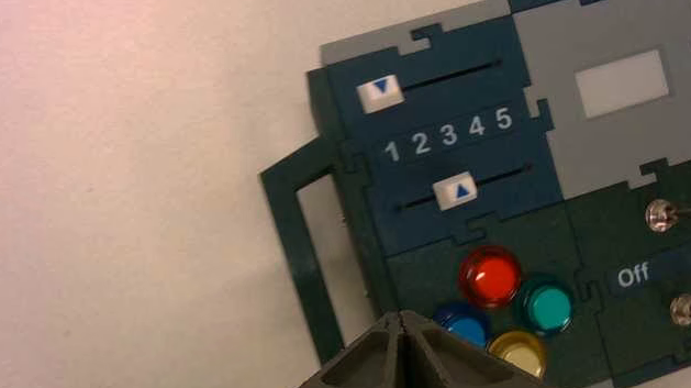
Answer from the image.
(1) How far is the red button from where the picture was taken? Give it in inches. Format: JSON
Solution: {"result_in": 9.3}
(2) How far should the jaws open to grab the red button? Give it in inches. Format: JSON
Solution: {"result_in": 1.2}
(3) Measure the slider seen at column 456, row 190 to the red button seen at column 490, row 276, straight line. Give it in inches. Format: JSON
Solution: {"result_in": 1.8}
